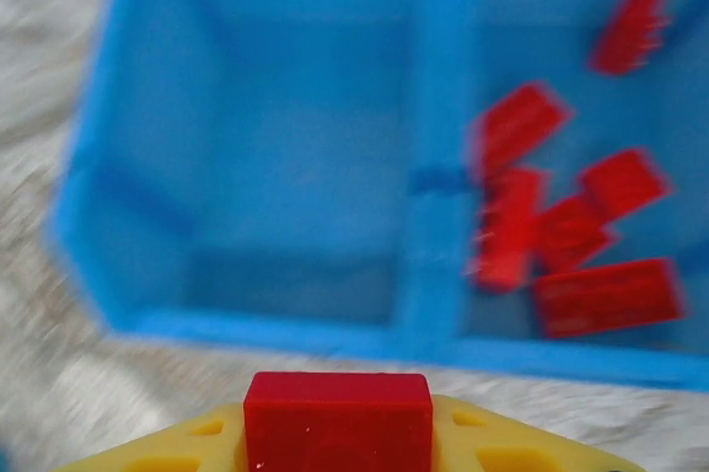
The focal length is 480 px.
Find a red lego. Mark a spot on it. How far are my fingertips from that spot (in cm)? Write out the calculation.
Where the fingertips would meet: at (337, 424), depth ≈ 9.3 cm
Red lego: at (627, 294), depth ≈ 24.5 cm
Ahead = object depth - fingertip depth = 24.5 - 9.3 = 15.2 cm
Right of the fingertips ≈ 15.1 cm
Down from the fingertips ≈ -0.9 cm
Straight-line distance = sqrt(ahead^2 + right^2 + down^2) = sqrt(15.2^2 + 15.1^2 + (-0.9)^2) = 21.4 cm
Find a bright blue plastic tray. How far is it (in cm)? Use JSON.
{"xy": [269, 193], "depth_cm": 29.9}
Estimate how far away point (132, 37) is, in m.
0.222
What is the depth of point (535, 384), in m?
0.259
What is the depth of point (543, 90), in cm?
27.8
